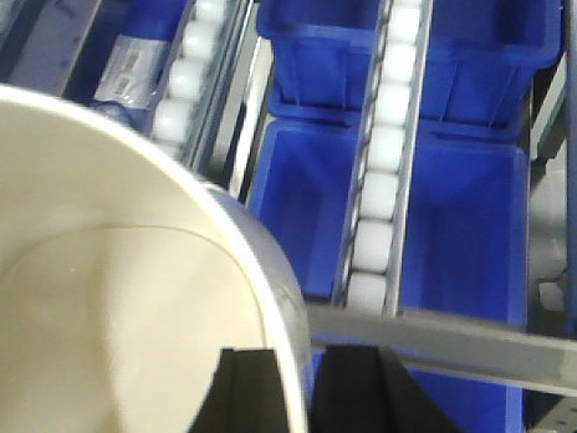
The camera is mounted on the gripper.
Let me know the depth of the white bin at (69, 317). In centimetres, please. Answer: about 18.8 cm
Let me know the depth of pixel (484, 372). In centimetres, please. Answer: about 37.6 cm
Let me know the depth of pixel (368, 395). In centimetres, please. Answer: about 9.7 cm
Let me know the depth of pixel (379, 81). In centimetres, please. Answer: about 43.9 cm
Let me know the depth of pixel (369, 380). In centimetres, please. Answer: about 10.1 cm
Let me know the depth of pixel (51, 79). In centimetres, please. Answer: about 41.6 cm
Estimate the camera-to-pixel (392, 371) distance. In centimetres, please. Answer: about 10.1 cm
